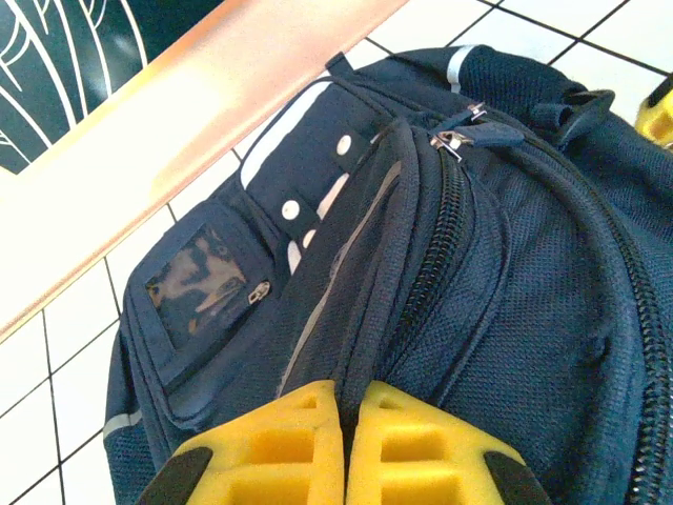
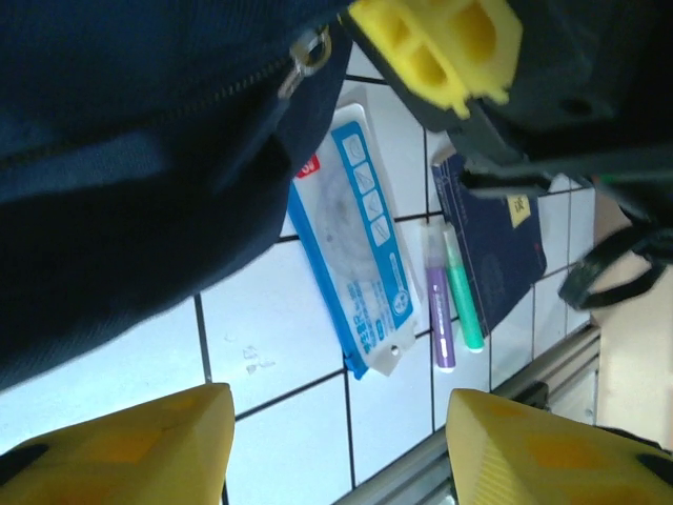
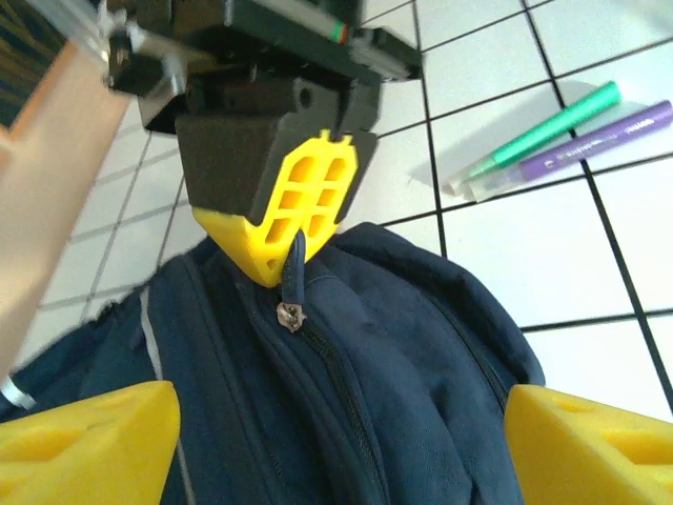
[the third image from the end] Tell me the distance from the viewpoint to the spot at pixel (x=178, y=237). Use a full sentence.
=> From where the picture was taken, the spot at pixel (x=178, y=237) is about 34.8 cm away.
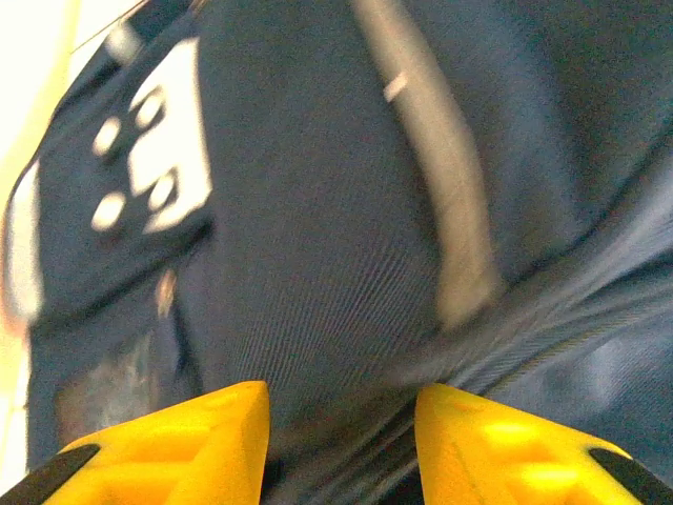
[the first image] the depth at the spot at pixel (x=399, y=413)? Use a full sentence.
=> The estimated depth of the spot at pixel (x=399, y=413) from the camera is 7.6 cm.
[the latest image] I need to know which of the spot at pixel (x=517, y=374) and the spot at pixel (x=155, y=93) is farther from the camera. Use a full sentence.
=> Of the two, the spot at pixel (x=517, y=374) and the spot at pixel (x=155, y=93), the farther is the spot at pixel (x=155, y=93).
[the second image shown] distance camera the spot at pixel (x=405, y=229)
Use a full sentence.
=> The estimated depth of the spot at pixel (x=405, y=229) from the camera is 32.6 cm.
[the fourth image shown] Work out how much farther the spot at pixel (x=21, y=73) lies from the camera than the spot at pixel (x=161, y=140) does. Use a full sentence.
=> The camera's distance to the spot at pixel (x=21, y=73) is greater than its distance to the spot at pixel (x=161, y=140) by 23.2 cm.
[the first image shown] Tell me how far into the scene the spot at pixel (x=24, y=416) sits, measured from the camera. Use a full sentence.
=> The spot at pixel (x=24, y=416) is at a depth of 42.7 cm.
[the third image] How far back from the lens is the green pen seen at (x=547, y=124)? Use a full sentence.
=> The camera's distance to the green pen seen at (x=547, y=124) comes out to 29.4 cm.
